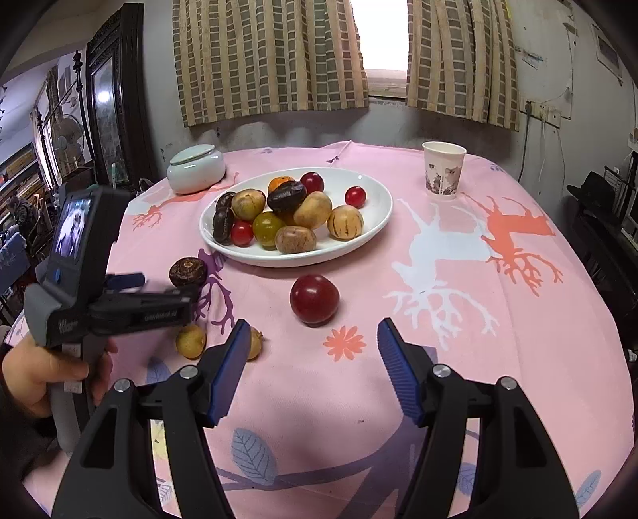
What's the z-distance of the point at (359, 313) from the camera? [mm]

203 mm

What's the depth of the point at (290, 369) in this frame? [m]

0.169 m

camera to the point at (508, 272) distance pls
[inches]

8.1 in

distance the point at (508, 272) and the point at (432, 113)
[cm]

88.2 cm

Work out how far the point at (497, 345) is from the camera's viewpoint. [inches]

6.0 in

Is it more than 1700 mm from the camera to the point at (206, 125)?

no

